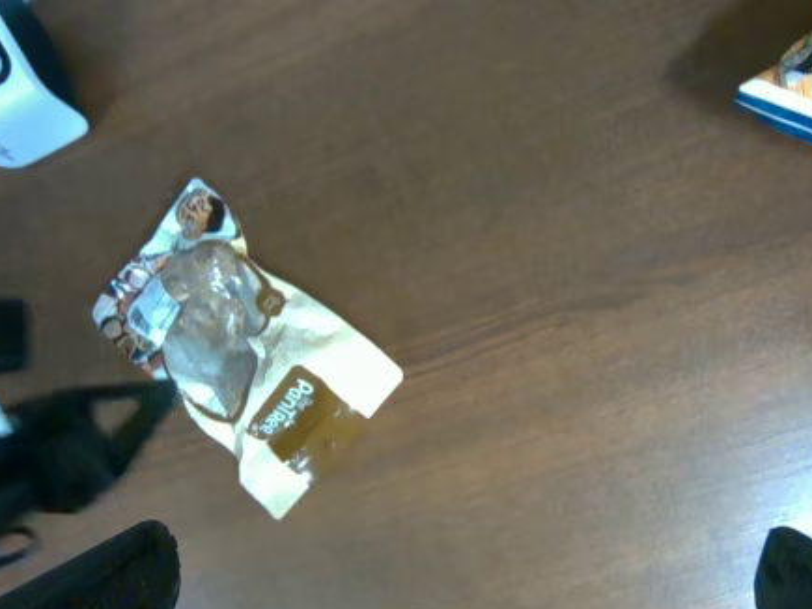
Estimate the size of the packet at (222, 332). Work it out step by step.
Physical size ≈ 22.4 cm
Opposite edges: (138, 253), (340, 445)
Size in the image = √((340 − 138)² + (445 − 253)²) = 279 px
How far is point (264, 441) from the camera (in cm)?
45.4
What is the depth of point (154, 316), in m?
0.463
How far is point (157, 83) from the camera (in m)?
0.501
